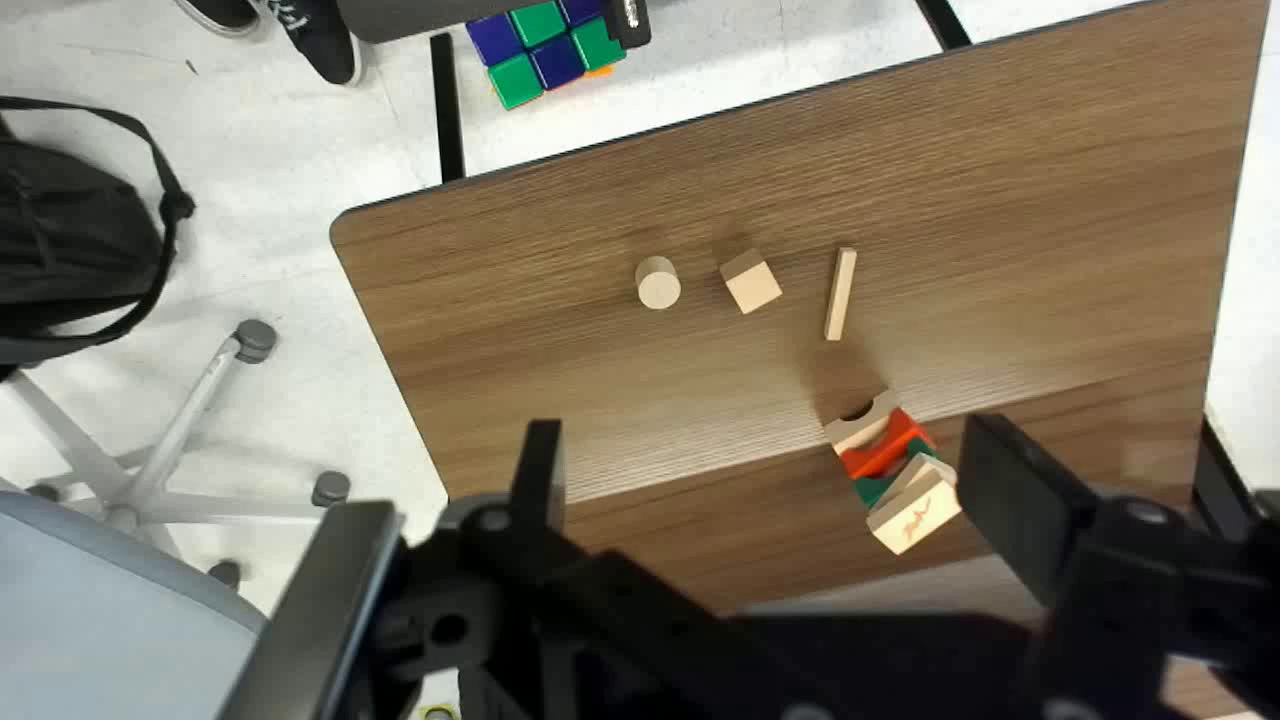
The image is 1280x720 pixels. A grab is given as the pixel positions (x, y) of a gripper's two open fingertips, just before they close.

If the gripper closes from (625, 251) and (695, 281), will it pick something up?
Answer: Yes

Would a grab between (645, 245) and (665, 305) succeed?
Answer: Yes

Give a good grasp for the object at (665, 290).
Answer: [[623, 283], [689, 270]]

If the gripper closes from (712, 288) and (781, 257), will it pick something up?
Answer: Yes

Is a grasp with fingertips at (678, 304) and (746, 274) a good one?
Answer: No

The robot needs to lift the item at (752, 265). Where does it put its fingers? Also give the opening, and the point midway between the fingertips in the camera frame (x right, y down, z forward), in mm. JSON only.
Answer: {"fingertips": [[716, 293], [781, 259]], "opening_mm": 52, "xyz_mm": [78, -62, 529]}

